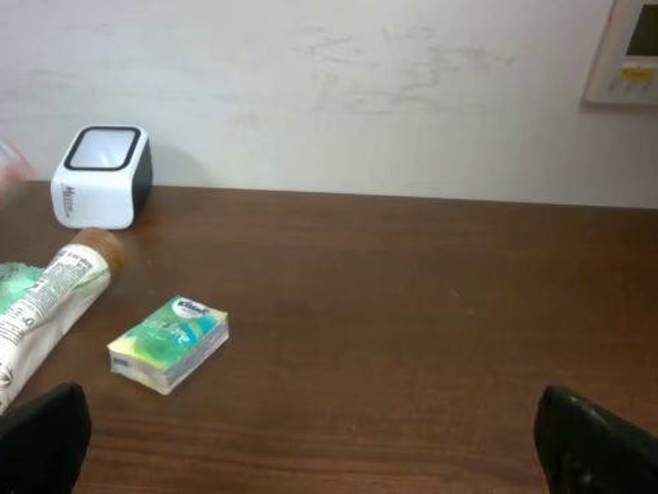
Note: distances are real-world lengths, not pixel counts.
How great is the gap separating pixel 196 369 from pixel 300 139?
0.364 m

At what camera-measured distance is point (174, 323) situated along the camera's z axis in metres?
0.326

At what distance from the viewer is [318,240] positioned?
0.509 metres

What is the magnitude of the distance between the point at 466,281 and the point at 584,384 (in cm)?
14.3

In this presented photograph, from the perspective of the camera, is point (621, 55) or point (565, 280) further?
point (621, 55)

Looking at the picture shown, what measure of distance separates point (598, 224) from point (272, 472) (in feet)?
1.761

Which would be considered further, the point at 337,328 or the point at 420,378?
the point at 337,328

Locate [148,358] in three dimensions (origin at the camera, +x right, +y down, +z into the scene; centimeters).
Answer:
(-12.2, 7.5, 29.4)

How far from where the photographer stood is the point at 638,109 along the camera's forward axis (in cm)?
58.4

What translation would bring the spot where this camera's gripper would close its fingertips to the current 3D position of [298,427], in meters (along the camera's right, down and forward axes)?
(-0.015, 0.083, 0.193)

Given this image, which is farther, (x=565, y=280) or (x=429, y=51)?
(x=429, y=51)

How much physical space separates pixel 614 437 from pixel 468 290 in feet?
1.240

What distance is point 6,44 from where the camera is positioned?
0.529m

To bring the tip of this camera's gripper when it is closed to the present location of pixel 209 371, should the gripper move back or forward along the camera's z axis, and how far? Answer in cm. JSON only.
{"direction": "forward", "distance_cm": 23.0}

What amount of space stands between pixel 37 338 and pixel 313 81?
0.419m

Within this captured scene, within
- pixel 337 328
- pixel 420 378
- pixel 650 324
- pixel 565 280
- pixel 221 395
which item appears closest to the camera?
pixel 221 395

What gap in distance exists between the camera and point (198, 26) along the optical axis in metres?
0.525

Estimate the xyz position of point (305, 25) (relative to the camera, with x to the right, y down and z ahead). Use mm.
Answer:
(-29, -265, 528)

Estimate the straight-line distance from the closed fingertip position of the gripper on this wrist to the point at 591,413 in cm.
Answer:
5.3

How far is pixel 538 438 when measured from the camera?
0.096 metres

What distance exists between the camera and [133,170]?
1.615ft

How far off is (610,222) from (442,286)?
313 mm

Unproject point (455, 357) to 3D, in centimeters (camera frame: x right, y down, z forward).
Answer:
(10.0, 8.7, 35.6)

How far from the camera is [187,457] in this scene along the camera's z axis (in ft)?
0.866

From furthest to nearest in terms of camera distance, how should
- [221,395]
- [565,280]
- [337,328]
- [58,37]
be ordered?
[58,37] → [565,280] → [337,328] → [221,395]

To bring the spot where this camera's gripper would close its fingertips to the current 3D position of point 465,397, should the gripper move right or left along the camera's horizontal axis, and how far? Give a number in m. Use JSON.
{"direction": "right", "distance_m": 0.102}

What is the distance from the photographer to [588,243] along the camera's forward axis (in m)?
0.547
